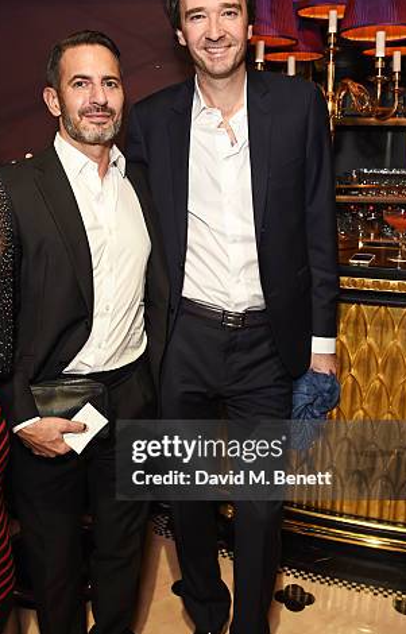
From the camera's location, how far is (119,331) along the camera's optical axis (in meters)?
1.84

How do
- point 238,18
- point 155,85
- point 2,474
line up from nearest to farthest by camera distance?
point 2,474, point 238,18, point 155,85

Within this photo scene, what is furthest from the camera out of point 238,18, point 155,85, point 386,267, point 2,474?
point 155,85

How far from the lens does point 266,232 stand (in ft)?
6.21

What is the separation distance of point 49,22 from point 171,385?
5.34 m

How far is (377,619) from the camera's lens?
7.98 feet

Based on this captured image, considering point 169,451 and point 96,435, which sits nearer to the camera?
point 96,435

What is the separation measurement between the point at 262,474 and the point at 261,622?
0.41 m

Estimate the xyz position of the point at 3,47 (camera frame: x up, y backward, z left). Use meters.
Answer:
(2.47, -6.48, 1.83)

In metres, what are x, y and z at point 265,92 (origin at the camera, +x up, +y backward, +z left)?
(0.61, -1.93, -0.17)

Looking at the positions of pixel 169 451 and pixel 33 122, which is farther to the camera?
pixel 33 122

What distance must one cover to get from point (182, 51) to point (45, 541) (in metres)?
5.18

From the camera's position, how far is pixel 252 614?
6.53 feet

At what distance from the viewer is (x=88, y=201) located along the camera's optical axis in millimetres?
1794

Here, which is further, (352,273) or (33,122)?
(33,122)

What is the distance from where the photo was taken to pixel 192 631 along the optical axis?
92.9 inches

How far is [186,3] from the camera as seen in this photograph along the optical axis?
6.27 ft

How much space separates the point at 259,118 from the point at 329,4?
190 cm

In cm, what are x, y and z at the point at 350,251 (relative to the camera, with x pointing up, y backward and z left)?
(28, -305, -63)

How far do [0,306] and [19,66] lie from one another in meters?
5.71

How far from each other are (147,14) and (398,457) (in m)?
4.84

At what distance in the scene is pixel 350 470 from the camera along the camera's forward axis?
2.74m

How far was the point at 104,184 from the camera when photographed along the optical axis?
1.85m
